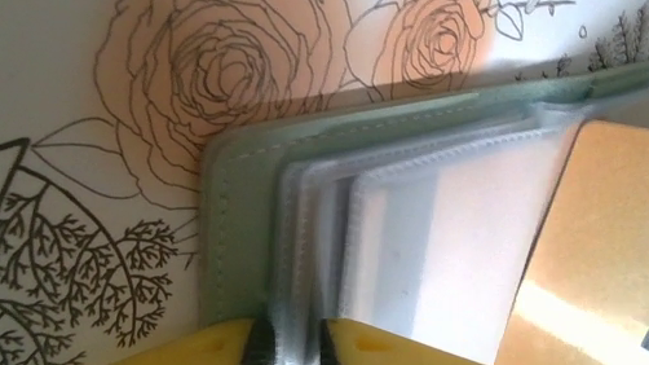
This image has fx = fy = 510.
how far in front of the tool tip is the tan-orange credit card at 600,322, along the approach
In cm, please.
The tan-orange credit card at 600,322: 2.8 centimeters.
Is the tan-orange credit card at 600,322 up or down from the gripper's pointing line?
In the gripper frame, pointing straight at the tan-orange credit card at 600,322 requires the gripper to move down.
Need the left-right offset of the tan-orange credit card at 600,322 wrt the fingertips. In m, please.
For the tan-orange credit card at 600,322: 0.080 meters right.
